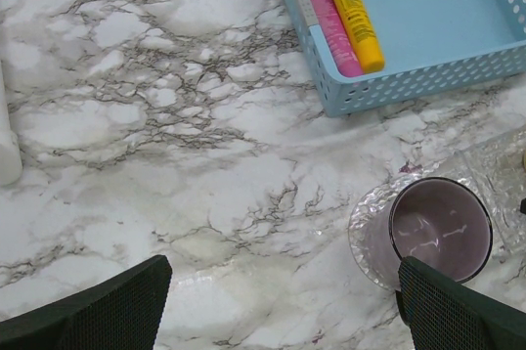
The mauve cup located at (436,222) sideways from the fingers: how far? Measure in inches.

Looks like 5.5 in to the right.

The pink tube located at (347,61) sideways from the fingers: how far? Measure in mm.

My estimate is 56 mm to the right.

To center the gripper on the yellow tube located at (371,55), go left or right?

Right, judging by the image.

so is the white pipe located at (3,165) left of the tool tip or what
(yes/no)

yes

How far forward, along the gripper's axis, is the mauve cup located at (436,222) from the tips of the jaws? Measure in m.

0.154 m or so.

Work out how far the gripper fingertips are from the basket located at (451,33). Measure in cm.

About 44.2 cm straight-line.

